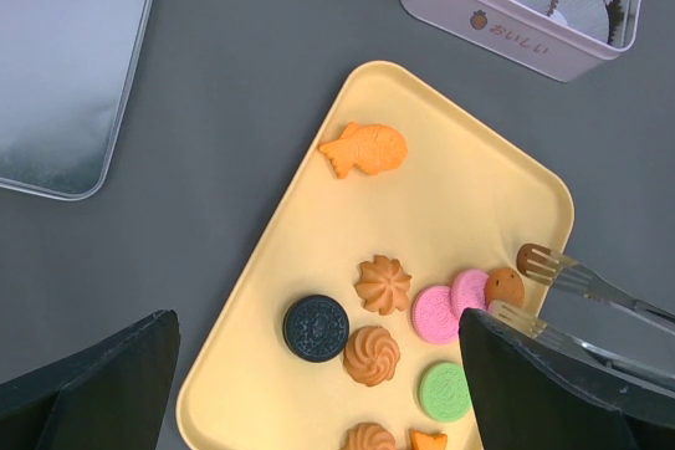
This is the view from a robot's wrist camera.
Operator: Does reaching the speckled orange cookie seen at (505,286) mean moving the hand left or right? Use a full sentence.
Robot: In the photo, the speckled orange cookie seen at (505,286) is found to the right of the gripper.
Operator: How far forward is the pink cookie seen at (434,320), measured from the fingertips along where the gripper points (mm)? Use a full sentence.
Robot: Along where the gripper points, the separation between its tips and the pink cookie seen at (434,320) is 116 millimeters.
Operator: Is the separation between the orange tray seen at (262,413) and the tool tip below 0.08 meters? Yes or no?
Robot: no
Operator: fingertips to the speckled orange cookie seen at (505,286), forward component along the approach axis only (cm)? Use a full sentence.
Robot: In the gripper's forward direction, the gap from the tips to the speckled orange cookie seen at (505,286) measures 14.3 centimeters.
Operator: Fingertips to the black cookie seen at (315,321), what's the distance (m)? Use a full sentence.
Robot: The straight-line distance between the gripper tips and the black cookie seen at (315,321) is 0.179 meters.
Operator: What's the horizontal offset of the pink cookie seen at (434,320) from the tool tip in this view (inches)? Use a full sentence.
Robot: The horizontal offset in the image from the tool tip to the pink cookie seen at (434,320) is 3.4 inches right.
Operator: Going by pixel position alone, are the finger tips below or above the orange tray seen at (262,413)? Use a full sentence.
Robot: In the photo, the finger tips are above the orange tray seen at (262,413).
